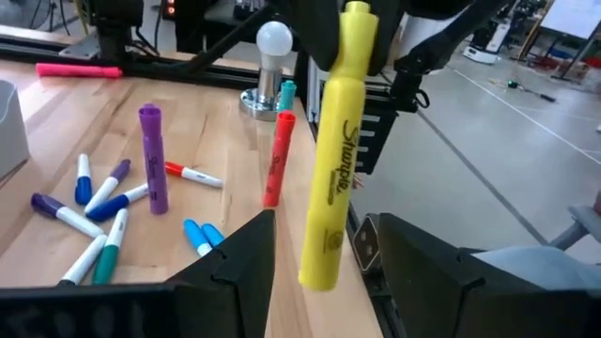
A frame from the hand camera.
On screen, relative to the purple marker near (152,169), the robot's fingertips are lower.
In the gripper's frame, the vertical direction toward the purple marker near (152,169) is down.
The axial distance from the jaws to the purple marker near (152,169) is 0.174 m.
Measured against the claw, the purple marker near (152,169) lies left.
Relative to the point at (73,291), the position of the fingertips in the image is higher.
